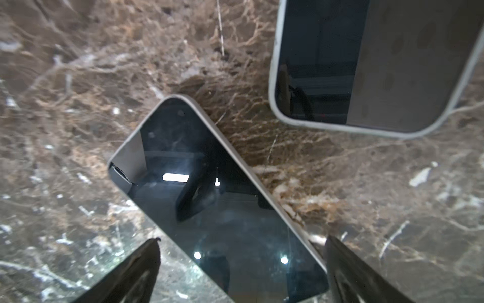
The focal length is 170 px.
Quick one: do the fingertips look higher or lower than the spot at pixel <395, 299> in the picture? higher
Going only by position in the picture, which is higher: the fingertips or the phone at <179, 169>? the phone at <179, 169>
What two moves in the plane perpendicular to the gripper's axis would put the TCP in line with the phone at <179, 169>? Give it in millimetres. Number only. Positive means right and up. (-34, 36)
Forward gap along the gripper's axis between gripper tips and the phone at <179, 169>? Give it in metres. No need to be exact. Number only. 0.02
